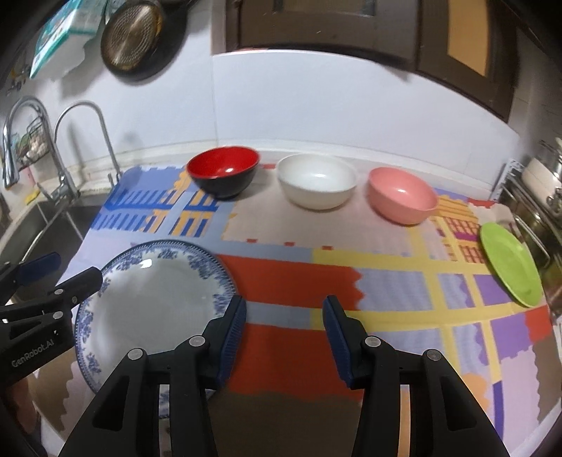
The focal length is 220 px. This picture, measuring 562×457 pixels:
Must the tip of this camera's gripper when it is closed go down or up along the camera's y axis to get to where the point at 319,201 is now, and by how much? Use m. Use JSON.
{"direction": "up", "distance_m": 0.092}

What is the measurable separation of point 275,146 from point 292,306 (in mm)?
313

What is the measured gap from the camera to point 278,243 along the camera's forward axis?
0.278m

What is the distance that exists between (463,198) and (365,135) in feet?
0.967

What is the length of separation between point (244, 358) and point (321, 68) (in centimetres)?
42.8

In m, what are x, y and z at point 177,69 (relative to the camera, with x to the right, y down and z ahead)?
(-0.204, -0.328, 0.276)

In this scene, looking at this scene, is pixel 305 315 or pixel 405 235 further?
pixel 405 235

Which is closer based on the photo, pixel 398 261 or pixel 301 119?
pixel 398 261

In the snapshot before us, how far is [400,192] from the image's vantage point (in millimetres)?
342

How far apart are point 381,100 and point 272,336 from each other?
1.356ft

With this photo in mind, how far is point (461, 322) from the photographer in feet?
0.625

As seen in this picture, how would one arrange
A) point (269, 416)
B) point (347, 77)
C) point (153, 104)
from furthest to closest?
point (153, 104)
point (347, 77)
point (269, 416)

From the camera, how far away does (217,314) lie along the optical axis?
0.195 metres

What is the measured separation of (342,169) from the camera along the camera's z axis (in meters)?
0.340

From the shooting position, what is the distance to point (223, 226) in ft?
0.977

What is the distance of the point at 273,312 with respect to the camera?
21.1cm

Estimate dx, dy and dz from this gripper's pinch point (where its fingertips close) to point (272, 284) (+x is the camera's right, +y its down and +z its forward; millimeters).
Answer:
(-15, 10, 105)

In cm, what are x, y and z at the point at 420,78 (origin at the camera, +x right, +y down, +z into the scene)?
(25.2, -30.2, 25.3)

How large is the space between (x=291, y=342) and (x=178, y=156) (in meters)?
0.426

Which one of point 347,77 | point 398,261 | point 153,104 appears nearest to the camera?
point 398,261

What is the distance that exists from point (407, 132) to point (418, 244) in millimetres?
234

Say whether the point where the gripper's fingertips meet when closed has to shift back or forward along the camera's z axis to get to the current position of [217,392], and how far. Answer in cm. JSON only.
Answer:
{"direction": "forward", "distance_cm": 2.1}

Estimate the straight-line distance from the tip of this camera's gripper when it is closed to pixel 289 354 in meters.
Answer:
0.084

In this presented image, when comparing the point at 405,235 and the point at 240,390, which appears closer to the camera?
the point at 240,390

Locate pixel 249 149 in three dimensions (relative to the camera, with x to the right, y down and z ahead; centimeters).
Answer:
(-5.9, -15.7, 34.0)

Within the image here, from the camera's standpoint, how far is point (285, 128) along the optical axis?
37.1cm

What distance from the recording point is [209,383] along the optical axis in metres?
0.061
